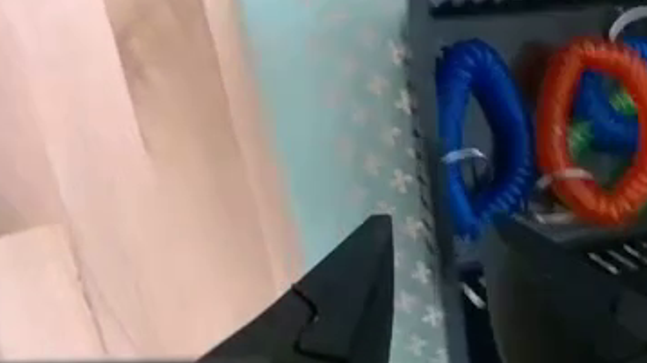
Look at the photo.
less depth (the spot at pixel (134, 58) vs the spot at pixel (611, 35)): the spot at pixel (611, 35)
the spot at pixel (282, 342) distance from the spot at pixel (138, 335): 29.6 cm
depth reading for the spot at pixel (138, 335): 33.6 cm
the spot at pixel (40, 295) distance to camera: 32.4 cm
